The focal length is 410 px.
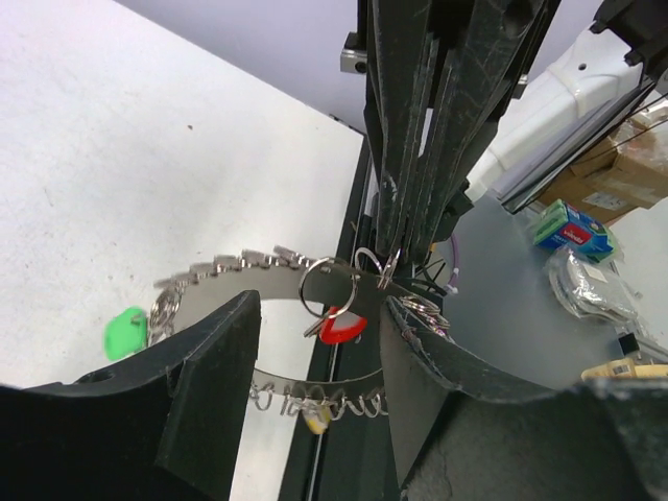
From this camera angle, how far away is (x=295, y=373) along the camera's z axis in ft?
1.325

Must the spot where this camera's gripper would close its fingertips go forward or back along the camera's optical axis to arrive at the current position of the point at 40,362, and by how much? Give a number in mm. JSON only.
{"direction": "forward", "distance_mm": 163}

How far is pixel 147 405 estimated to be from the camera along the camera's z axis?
0.063 m

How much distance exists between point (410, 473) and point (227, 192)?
455 mm

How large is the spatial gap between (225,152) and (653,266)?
8.330 ft

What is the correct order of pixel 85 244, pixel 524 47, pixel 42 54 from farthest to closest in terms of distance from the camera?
pixel 42 54, pixel 85 244, pixel 524 47

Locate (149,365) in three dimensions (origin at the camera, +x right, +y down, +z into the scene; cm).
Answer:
(-3.6, 2.2, 8.1)

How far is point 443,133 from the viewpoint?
13.2 cm

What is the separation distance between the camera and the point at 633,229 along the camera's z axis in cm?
250.2

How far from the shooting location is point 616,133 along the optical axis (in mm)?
813

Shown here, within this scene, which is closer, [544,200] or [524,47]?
[524,47]

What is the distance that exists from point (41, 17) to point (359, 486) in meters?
0.680

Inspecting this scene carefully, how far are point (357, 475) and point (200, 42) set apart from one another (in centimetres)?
69.6

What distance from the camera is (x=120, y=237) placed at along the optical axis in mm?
403

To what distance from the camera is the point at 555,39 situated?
2.005 ft

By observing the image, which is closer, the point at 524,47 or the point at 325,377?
the point at 524,47

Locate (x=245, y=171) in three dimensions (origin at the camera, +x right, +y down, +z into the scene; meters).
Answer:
(-0.112, -0.109, 0.536)

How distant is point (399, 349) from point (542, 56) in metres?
0.695

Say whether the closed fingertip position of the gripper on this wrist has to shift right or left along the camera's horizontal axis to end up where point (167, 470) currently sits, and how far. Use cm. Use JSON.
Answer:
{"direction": "left", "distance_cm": 2.4}

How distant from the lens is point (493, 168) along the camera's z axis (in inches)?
17.40

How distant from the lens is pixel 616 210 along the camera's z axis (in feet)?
3.221

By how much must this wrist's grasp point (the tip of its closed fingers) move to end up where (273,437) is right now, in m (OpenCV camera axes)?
(-0.046, 0.143, 0.209)

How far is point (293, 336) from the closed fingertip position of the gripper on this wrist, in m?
0.287

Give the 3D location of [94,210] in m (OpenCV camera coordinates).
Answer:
(-0.237, -0.045, 0.407)

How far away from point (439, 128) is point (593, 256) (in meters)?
0.744

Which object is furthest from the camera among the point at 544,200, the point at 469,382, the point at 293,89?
the point at 544,200

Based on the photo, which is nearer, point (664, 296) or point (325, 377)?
point (325, 377)
